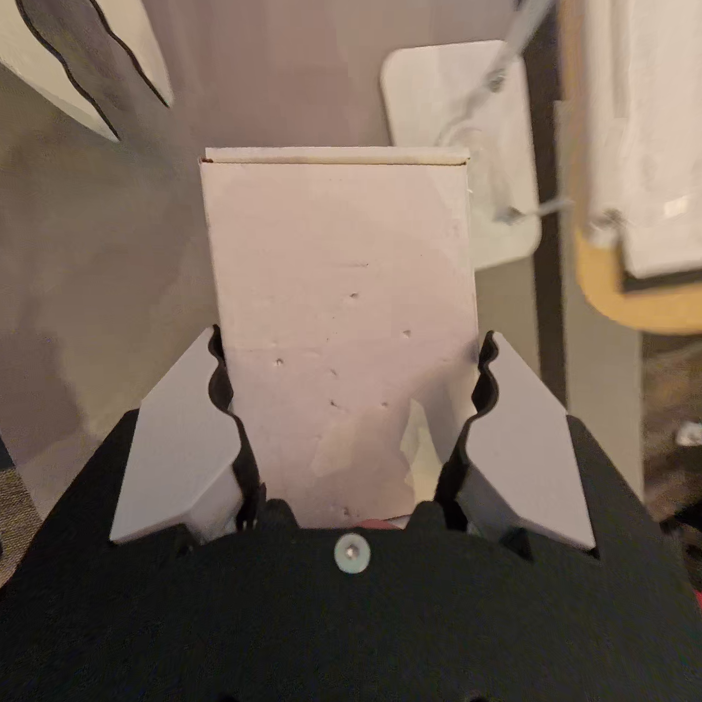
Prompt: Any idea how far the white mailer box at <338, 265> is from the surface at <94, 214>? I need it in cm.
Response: approx. 26.5 centimetres

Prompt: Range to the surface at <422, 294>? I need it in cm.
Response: approx. 11.9 centimetres

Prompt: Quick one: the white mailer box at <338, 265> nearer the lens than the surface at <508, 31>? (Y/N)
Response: Y

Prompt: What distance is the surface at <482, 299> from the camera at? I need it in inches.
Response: approx. 14.2 inches

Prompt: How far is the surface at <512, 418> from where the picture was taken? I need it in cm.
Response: approx. 8.1 centimetres

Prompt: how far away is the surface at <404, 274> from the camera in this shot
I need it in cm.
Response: approx. 11.7 centimetres

